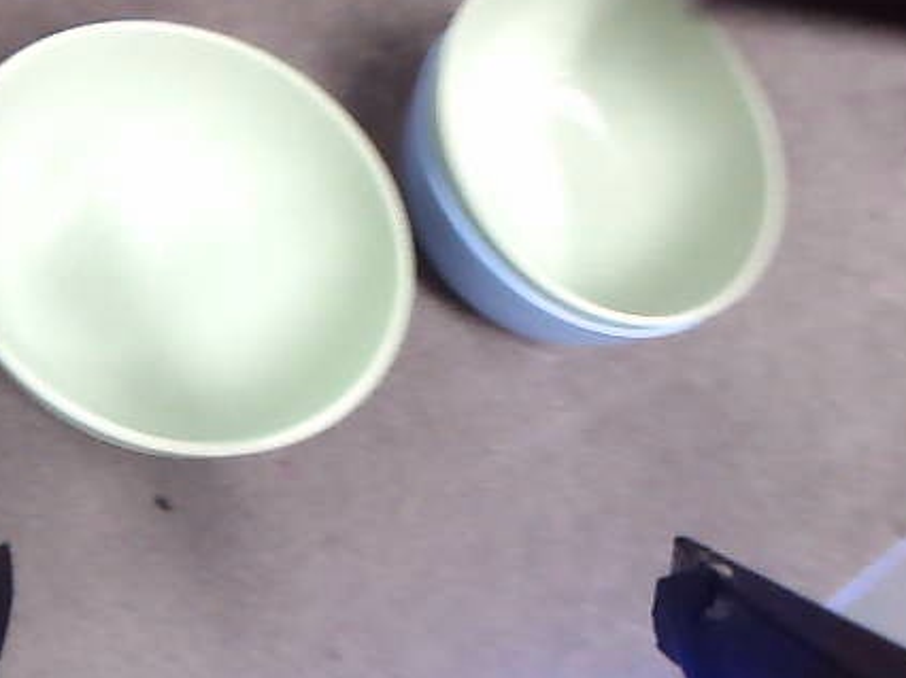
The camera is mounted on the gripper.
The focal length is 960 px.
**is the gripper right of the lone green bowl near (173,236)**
yes

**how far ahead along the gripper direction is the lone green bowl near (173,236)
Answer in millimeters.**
roughly 210 mm

